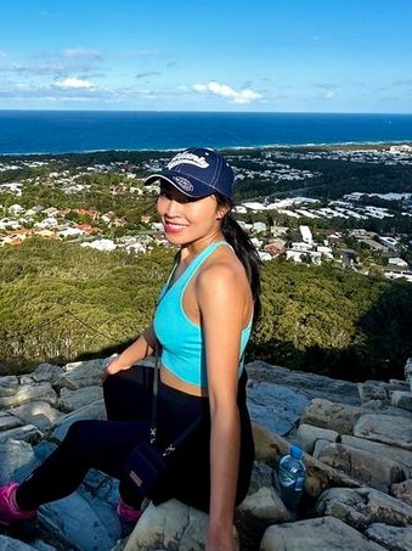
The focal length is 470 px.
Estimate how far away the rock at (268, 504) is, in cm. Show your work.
Edges: (237, 513), (291, 513)
True size ≈ 24.3 cm
Size in the image = 291 - 237 = 54 px
Depth = focal length × true size / size in the image = 470 × 24.3 / 54 = 211.5 cm
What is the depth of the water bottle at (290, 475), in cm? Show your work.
Edges: (292, 445), (292, 512)
True size ≈ 33.4 cm
Size in the image = 512 - 445 = 67 px
Depth = focal length × true size / size in the image = 470 × 33.4 / 67 = 234.3 cm
